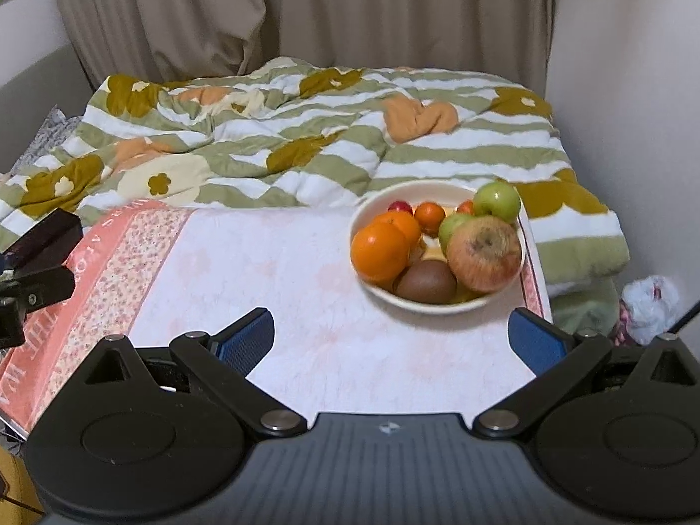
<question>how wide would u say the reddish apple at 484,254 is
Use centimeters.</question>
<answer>Looks like 7.3 centimeters.</answer>
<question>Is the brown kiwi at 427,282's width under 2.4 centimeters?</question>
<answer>Nope.</answer>
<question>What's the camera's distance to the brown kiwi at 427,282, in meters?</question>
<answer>Around 0.355 meters.</answer>
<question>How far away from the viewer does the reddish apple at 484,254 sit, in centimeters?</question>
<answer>32.8 centimeters or so.</answer>
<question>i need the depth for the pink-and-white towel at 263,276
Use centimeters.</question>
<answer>Its depth is about 41.6 centimeters.</answer>
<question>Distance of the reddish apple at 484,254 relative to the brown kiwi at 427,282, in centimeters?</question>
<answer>The distance is about 6.3 centimeters.</answer>
